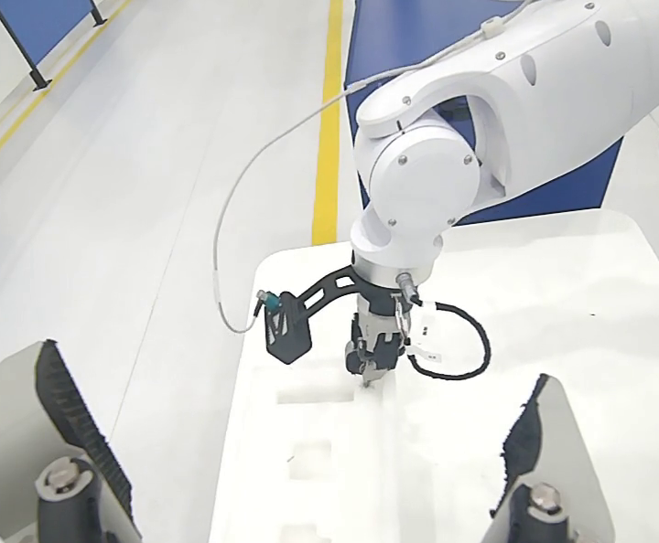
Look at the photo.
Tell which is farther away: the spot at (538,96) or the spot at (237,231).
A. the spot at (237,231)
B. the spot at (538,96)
A.
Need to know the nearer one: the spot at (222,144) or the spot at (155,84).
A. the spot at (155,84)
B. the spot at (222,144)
B.
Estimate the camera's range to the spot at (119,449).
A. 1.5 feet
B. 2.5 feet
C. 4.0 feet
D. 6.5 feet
C.
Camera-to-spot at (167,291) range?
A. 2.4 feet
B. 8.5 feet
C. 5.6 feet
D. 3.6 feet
C.
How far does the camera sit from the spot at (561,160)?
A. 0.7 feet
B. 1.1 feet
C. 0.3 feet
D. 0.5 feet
B.
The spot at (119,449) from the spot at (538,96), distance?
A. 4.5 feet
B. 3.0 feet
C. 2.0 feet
A.
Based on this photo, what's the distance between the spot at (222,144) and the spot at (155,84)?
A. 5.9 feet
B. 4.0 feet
B.
